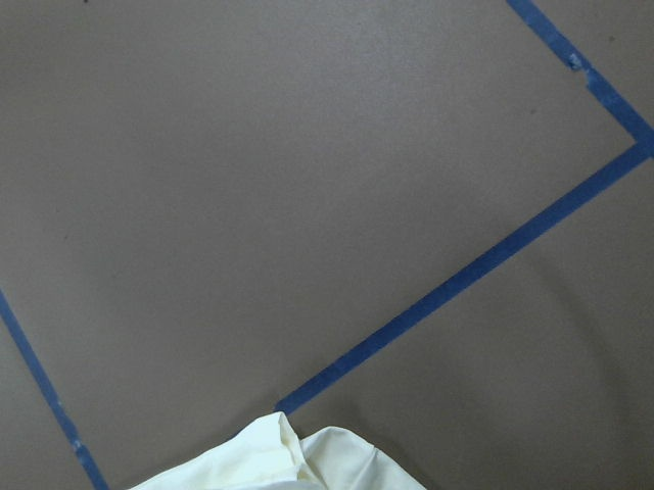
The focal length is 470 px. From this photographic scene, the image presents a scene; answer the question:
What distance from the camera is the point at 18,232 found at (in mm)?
348

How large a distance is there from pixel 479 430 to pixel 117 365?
234 millimetres

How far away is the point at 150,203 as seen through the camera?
1.054ft

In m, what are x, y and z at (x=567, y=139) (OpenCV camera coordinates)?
(0.130, -0.057, 0.257)

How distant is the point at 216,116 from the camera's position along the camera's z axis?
1.027 feet

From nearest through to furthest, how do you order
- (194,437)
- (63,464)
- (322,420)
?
(322,420) → (194,437) → (63,464)

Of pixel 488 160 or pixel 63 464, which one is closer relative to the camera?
pixel 488 160

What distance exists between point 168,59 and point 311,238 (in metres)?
0.163

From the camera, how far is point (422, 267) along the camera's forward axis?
27.2 centimetres

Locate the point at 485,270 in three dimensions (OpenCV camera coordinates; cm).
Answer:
(8.8, 1.5, 26.3)

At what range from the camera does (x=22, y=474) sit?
13.06 inches

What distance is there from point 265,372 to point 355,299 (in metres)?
0.072

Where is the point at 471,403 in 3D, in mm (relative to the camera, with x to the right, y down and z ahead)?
(79, 88, 260)

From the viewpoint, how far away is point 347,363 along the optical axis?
0.279 meters

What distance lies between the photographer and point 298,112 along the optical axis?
0.298 meters

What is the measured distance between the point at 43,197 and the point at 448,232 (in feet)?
0.944

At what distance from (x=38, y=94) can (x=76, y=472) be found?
27.4cm

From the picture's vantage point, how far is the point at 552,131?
0.259 m

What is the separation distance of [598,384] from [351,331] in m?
0.133

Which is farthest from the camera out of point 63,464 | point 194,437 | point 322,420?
point 63,464

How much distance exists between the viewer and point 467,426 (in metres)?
0.259

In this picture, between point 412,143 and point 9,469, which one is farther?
point 9,469

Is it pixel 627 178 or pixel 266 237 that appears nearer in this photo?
pixel 627 178
